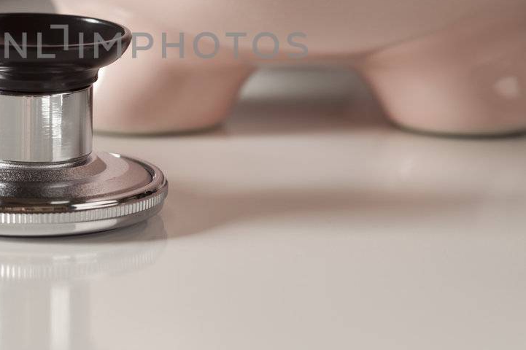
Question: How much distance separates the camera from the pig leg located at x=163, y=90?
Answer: 0.472 m

